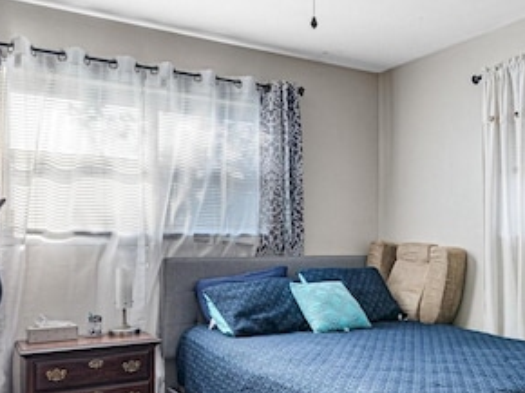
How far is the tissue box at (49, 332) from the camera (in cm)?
316.4
